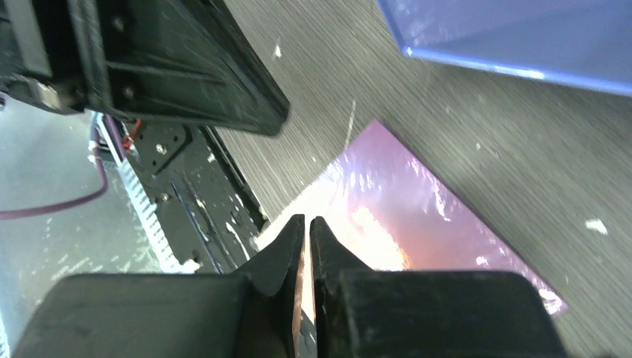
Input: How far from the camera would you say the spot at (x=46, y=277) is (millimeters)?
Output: about 441 mm
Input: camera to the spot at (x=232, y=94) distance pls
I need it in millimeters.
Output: about 144 mm
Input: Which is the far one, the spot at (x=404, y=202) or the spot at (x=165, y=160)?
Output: the spot at (x=165, y=160)
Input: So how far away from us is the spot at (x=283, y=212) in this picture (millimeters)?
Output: about 290 mm
